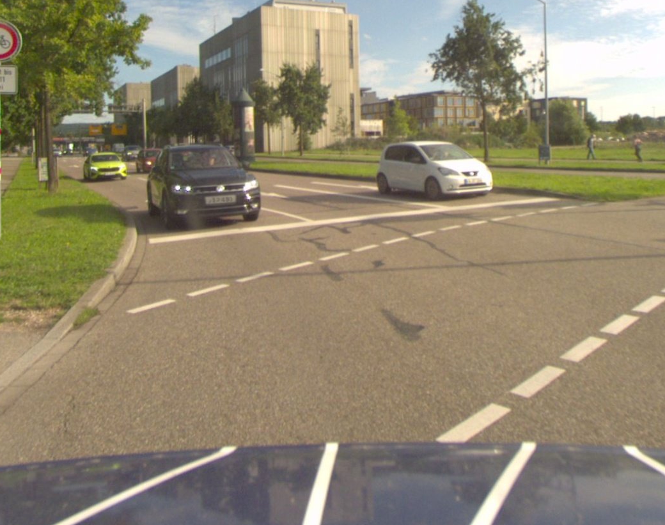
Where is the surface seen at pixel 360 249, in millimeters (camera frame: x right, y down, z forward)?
(447, -235, 9192)

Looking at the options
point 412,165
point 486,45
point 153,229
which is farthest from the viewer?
point 486,45

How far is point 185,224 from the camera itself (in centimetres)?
1092

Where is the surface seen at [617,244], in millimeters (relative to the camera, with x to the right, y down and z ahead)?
(4195, -292, 8657)

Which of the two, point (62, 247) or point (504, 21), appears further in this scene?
point (504, 21)

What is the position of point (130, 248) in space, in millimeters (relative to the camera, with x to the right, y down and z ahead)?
(-3258, -265, 9533)

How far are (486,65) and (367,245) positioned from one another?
2835cm

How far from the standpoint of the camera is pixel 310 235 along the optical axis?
10.6 metres

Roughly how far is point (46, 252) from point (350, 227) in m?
5.32

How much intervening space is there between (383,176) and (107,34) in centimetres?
855

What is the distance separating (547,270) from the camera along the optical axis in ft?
24.0

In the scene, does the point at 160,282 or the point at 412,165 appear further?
the point at 412,165

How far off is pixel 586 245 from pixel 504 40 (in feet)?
99.1

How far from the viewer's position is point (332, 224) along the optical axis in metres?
12.1

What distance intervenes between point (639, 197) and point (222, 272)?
33.9ft

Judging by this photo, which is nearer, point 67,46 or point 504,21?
point 67,46

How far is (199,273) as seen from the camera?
809 cm

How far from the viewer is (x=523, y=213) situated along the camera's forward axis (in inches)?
481

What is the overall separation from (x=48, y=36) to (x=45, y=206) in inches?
189

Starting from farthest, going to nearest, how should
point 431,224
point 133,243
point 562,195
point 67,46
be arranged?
1. point 67,46
2. point 562,195
3. point 431,224
4. point 133,243

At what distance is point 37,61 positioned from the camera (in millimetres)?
15428

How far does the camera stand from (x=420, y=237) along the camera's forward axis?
392 inches

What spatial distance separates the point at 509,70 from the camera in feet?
112
